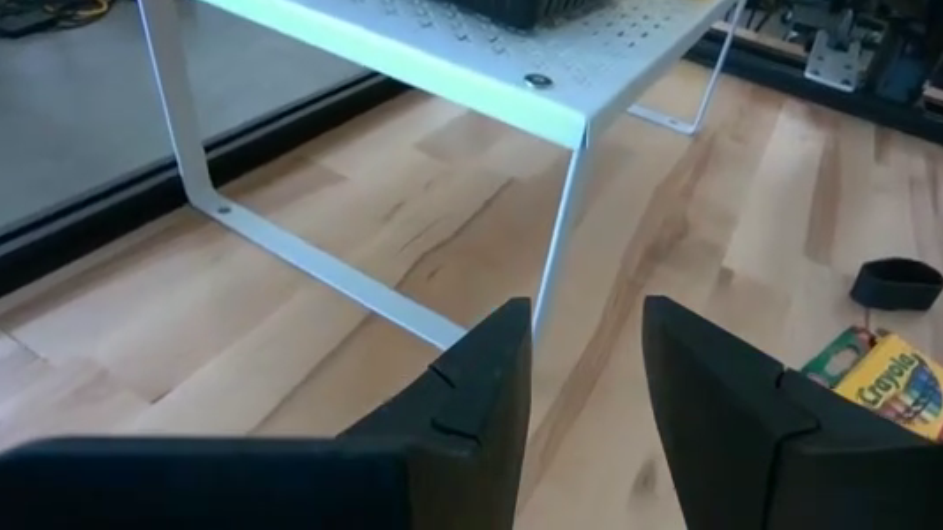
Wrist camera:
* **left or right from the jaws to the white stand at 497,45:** left
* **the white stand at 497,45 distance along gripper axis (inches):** 4.4
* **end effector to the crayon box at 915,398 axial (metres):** 0.126
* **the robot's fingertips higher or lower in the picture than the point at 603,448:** higher
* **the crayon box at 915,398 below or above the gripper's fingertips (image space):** below
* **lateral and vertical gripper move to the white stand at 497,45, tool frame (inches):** 1.0 to the left; 1.7 up
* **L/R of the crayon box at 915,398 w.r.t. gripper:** right
